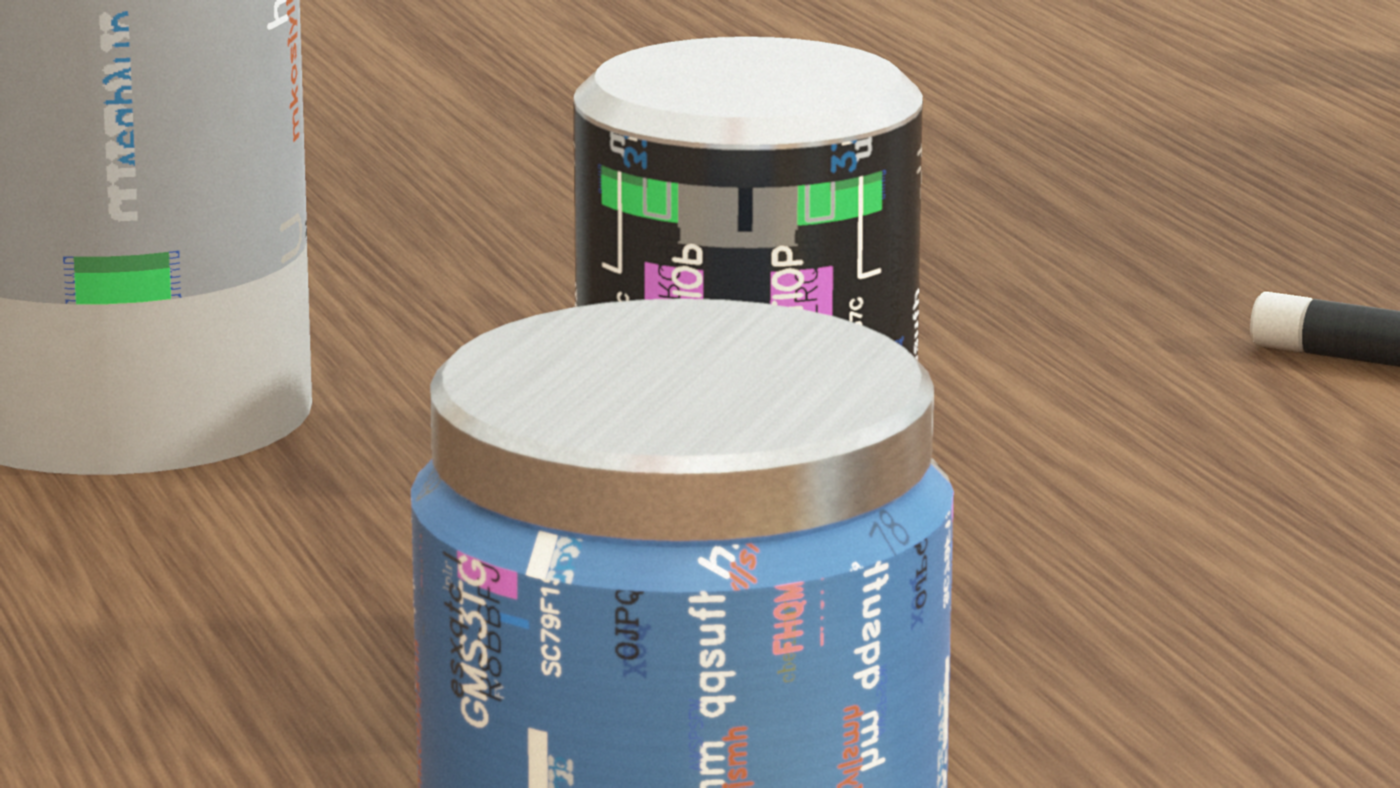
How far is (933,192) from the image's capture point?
115.1 cm

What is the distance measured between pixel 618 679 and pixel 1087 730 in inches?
7.32

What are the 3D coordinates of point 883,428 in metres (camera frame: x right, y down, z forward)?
(0.028, 0.005, 0.655)

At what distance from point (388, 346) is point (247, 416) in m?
0.080

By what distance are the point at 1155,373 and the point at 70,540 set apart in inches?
10.52

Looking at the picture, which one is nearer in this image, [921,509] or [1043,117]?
[921,509]

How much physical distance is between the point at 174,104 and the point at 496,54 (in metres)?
0.374

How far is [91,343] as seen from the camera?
0.933m

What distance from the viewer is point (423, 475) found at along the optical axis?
2.247ft

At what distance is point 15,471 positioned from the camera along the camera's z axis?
94.5 cm

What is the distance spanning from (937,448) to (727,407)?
0.302 m

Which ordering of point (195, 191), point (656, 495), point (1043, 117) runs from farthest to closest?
point (1043, 117)
point (195, 191)
point (656, 495)

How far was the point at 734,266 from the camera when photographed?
776 mm

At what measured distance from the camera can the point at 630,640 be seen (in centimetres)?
64.6

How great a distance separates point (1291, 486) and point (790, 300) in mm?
198

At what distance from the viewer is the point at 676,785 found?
653 mm

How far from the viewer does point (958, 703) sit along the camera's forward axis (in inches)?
32.43

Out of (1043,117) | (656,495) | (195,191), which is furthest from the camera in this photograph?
(1043,117)

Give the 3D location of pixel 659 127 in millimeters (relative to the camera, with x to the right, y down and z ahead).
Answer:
(-7, -49, 774)

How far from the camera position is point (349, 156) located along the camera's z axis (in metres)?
1.184

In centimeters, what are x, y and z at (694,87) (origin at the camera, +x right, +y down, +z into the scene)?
(-0.1, -5.7, 79.0)

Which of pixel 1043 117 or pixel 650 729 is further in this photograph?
pixel 1043 117
